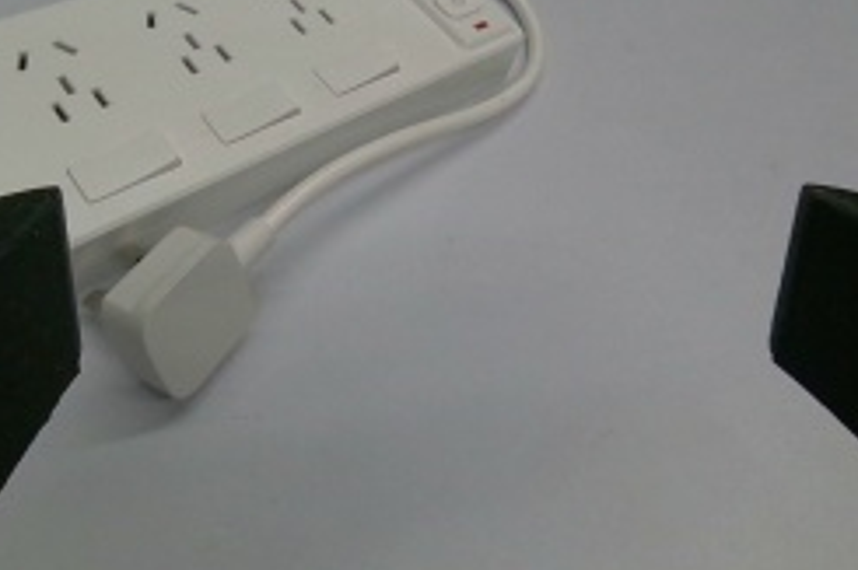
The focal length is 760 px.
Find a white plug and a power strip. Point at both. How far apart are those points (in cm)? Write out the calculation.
White plug: at (176, 312), depth ≈ 19.1 cm
Power strip: at (166, 96), depth ≈ 23.7 cm
Gap across the image ≈ 6.3 cm
Depth gap = 23.7 - 19.1 = 4.6 cm
Straight-line distance = √(gap across the image² + depth gap²) = √(6.3² + 4.6²) = 7.8 cm
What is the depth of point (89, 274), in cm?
21.3
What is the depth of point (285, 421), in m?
0.212
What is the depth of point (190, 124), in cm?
23.3
